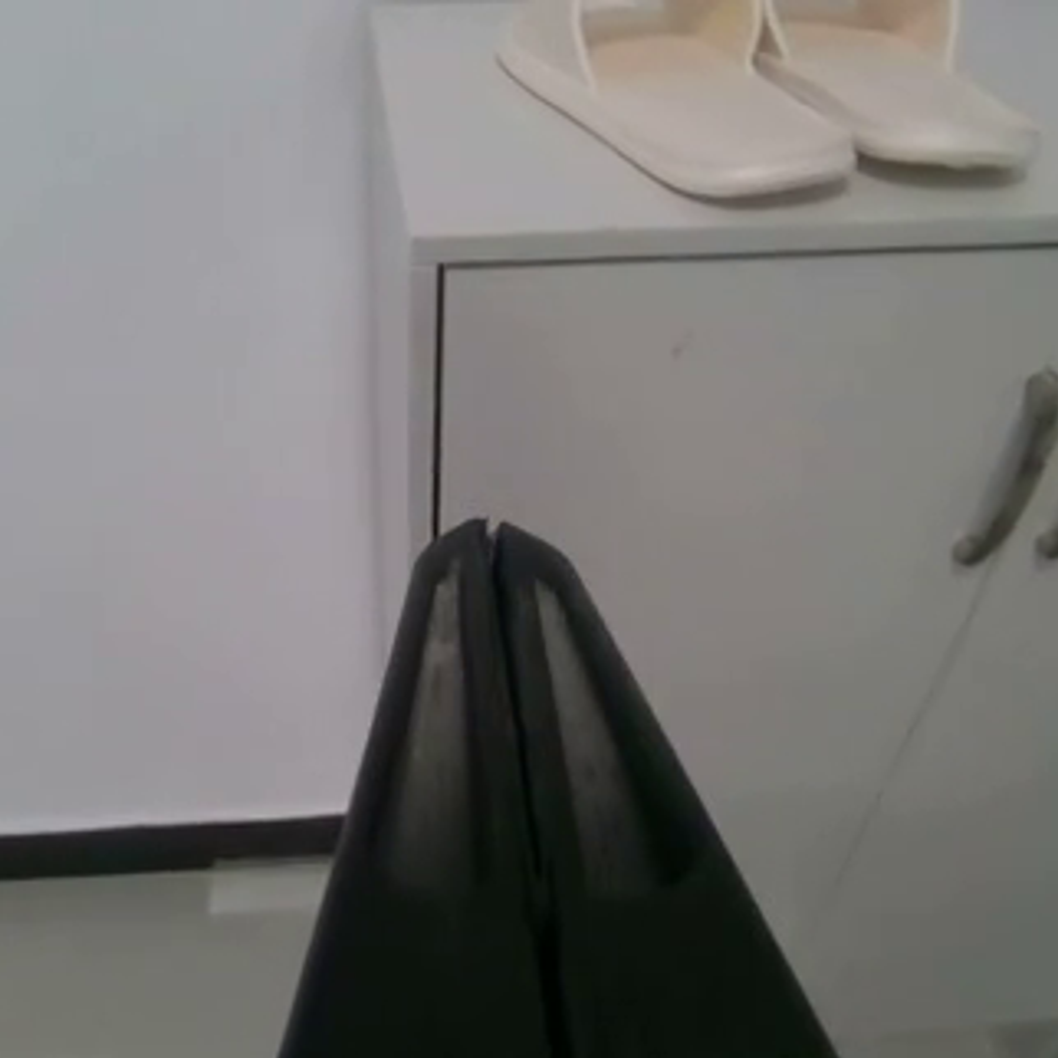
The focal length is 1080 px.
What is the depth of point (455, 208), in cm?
32.1
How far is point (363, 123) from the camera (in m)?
0.54
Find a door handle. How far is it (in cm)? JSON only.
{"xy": [1016, 471], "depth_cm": 39.0}
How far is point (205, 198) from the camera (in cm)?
56.1
